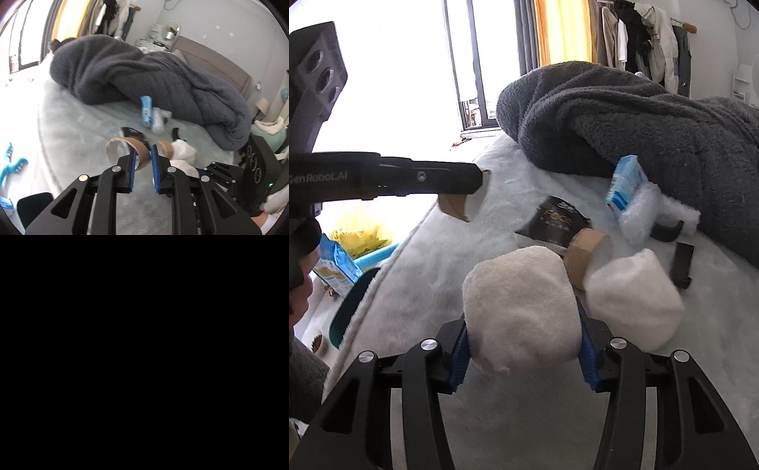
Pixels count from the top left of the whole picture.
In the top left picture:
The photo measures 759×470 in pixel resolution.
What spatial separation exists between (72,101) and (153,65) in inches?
10.90

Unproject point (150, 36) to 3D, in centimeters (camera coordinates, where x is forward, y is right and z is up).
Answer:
(202.7, 16.4, 190.7)

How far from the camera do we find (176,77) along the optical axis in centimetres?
39.8

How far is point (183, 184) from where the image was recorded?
0.06m

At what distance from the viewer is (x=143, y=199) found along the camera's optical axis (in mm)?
142

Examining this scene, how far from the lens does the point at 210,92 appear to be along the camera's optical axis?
390mm

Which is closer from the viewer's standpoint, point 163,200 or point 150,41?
point 163,200

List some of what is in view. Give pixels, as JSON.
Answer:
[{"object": "brown cardboard ring", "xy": [137, 144]}]

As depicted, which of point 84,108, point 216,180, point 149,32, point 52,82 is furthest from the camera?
point 149,32

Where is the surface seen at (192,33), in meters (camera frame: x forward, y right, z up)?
(1.512, 0.940, 1.669)

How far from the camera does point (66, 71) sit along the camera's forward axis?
23.7 cm

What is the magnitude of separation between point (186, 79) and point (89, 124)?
440 mm

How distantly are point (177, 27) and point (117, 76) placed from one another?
251.5cm

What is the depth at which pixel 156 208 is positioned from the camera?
0.444ft

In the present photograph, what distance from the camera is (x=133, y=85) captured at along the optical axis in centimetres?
27.9

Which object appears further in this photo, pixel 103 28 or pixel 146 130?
pixel 103 28

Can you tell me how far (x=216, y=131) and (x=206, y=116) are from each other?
0.242 feet

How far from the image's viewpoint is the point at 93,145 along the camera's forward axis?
0.629 feet
